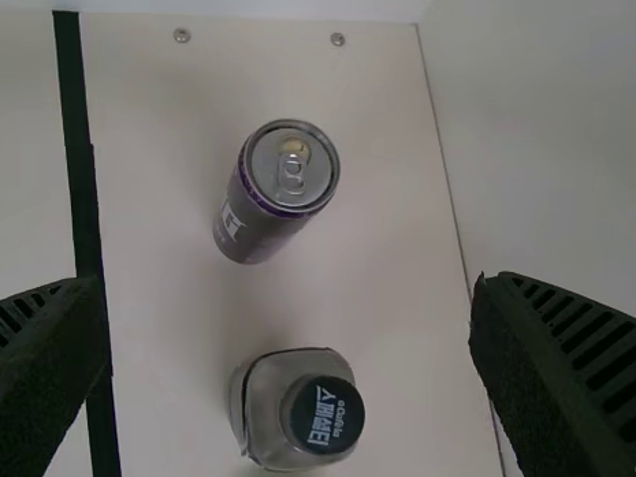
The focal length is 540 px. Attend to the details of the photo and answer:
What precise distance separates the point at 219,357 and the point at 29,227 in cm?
16.8

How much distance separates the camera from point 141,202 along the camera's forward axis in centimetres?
41.8

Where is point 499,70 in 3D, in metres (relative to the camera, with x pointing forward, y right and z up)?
(0.423, 0.143, 0.132)

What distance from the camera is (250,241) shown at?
359 millimetres

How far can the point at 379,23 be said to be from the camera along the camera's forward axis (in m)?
0.518

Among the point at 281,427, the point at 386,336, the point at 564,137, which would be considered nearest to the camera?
the point at 281,427

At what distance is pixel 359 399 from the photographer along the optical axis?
0.863ft

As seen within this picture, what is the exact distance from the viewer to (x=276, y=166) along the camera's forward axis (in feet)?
0.969

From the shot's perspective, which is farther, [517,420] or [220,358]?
[220,358]

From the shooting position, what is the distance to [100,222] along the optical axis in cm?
40.6

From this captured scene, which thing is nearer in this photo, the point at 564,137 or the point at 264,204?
the point at 264,204

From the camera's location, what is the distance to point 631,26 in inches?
12.19

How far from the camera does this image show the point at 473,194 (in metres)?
0.468

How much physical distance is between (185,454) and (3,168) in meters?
0.248

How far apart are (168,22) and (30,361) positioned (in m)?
0.432

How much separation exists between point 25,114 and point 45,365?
38.3 cm

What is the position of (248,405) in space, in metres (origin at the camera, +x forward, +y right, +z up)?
(0.291, -0.038, -0.091)

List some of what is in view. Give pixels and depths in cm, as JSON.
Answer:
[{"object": "bottle", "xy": [286, 407], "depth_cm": 25.9}]
